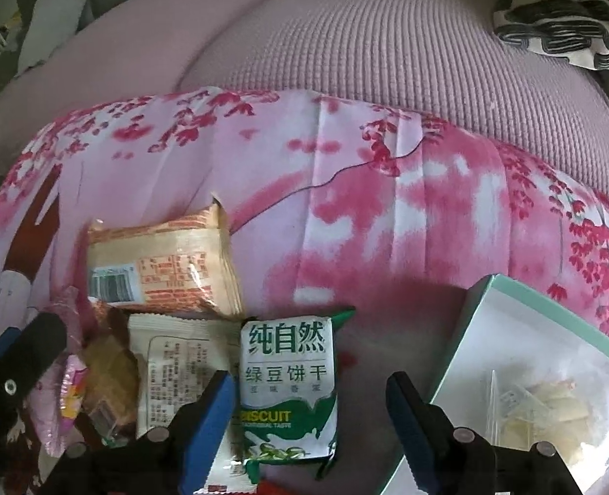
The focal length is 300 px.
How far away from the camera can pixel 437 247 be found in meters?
0.147

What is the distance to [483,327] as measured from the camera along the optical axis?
0.416ft

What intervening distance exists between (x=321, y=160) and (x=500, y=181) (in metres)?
0.113

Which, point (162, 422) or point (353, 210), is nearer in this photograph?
point (162, 422)

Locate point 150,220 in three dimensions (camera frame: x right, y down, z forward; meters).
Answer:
(-0.099, -0.021, 0.177)

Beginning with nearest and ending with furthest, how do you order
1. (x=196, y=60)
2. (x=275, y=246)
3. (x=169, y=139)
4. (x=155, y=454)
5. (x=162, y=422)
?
1. (x=155, y=454)
2. (x=162, y=422)
3. (x=275, y=246)
4. (x=169, y=139)
5. (x=196, y=60)

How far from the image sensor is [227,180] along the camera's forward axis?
0.179 metres

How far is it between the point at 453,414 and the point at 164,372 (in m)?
0.136

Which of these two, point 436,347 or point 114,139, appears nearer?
point 436,347

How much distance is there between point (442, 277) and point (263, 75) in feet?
0.735

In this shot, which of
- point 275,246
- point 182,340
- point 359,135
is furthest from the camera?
point 359,135

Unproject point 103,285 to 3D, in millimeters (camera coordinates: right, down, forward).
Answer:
(-106, 16, 132)

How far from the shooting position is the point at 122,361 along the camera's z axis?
0.418 feet

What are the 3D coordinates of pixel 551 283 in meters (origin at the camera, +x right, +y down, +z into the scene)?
(0.143, 0.013, 0.130)

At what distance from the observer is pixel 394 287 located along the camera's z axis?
0.143 meters

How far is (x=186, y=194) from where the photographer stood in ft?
0.589

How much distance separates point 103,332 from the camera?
13.7 centimetres

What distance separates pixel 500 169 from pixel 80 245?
11.51 inches

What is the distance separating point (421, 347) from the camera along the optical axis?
13.1cm

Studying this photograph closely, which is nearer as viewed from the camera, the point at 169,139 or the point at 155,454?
the point at 155,454

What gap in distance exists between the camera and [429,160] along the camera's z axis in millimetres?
168

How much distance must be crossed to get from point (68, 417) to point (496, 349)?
215 mm
